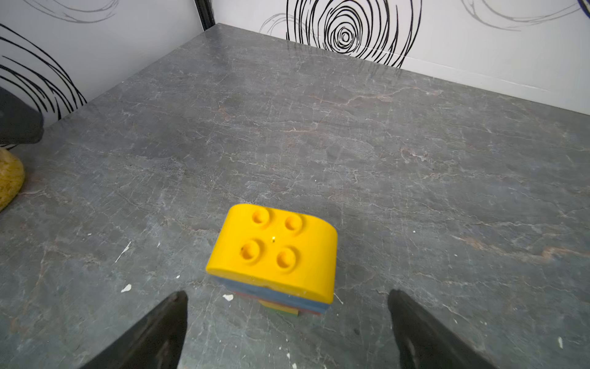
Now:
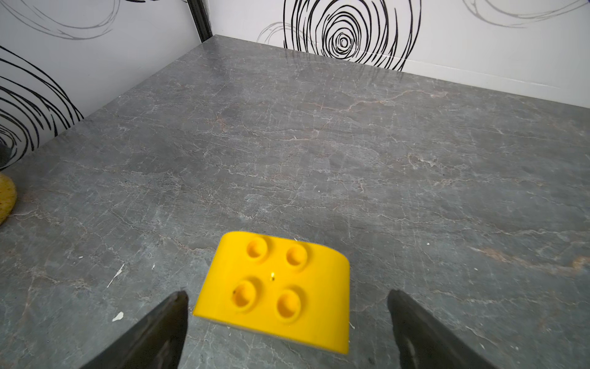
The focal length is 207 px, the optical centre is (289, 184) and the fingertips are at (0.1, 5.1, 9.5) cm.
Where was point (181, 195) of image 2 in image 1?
[184, 180]
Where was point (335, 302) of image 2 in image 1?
[323, 259]
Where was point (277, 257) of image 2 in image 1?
[277, 224]
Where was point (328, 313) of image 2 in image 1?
[316, 269]
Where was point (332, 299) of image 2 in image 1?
[321, 257]
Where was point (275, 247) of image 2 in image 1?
[276, 216]
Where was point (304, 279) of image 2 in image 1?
[298, 242]
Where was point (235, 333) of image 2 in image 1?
[234, 305]
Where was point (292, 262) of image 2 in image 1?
[289, 228]
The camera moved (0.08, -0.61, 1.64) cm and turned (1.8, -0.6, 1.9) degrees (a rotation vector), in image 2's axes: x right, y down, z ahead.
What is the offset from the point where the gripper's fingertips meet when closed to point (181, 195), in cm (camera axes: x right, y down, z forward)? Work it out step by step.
Match in image 1: (184, 180)
Lens distortion: small
With the camera's turn undone = (184, 180) rotated by (-1.8, 0.6, -1.9) degrees = (187, 190)
Disparity in x = 187 - 181 = 6 px, too small to triangulate
Depth ~ 29.3 cm
Right of the camera = (x - centre x) * depth / focal length = (181 - 289) * 29.3 / 207 = -15.3 cm
Down from the camera = (y - centre y) * depth / focal length = (195 - 184) * 29.3 / 207 = 1.6 cm
Offset = (right, down, depth) - fingertips = (-15.3, 1.6, 29.3) - (0.1, 5.1, 9.5) = (-15.4, -3.5, 19.8) cm
Between the fingers? no
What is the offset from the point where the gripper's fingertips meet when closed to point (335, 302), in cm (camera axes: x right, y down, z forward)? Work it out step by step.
Match in image 1: (323, 259)
Lens distortion: small
With the camera's turn undone = (323, 259) rotated by (-1.8, 0.6, -1.9) degrees = (328, 265)
Disparity in y = 265 - 302 = -37 px
Pixels from centre = 265 - 184 = 81 px
Depth = (focal length * move down - pixels from centre * move ahead) / disparity = (207 * (-0.61) - 81 * 1.64) / (-37) = (-126.27 - 132.84) / (-37) = -259.11 / (-37) = 7.0 cm
Right of the camera ~ 1.6 cm
Down from the camera ~ 3.7 cm
Offset = (right, down, depth) - fingertips = (1.6, 3.7, 7.0) - (0.1, 5.1, 9.5) = (1.5, -1.4, -2.5) cm
Between the fingers? no
